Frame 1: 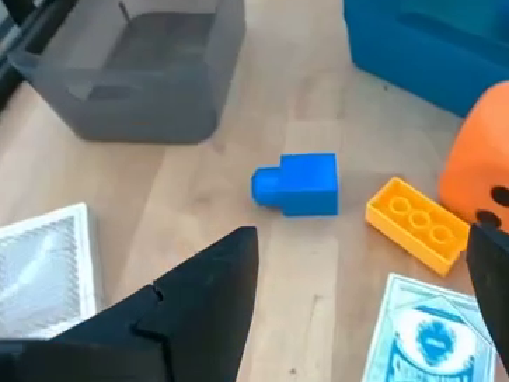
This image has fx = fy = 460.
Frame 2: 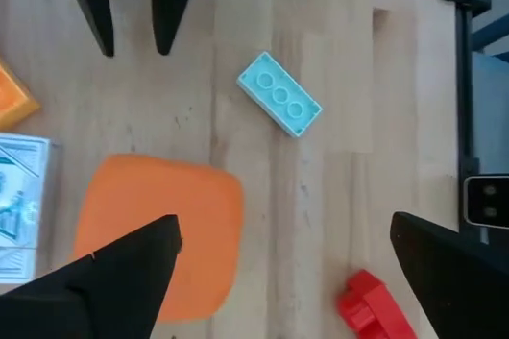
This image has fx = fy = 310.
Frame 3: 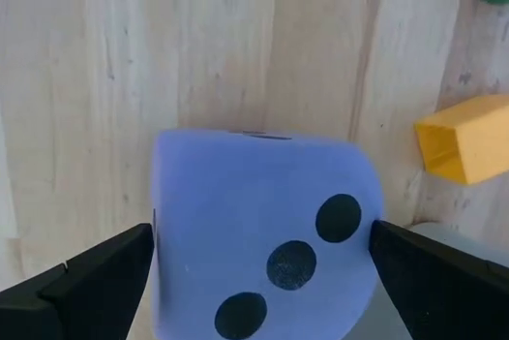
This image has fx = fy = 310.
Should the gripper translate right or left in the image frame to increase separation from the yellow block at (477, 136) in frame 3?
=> Left.
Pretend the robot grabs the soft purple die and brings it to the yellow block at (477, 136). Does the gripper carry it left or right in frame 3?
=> Right.
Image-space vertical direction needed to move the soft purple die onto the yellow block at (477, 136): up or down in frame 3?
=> Up.
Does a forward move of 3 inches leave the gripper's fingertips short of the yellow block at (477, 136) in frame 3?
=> Nope.
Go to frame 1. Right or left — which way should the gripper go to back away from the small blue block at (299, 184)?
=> Right.
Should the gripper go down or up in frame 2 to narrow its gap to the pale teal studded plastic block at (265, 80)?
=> Up.
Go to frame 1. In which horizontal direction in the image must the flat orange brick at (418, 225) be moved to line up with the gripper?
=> Left.
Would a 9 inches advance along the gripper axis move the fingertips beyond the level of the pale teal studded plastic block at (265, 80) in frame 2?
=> Yep.
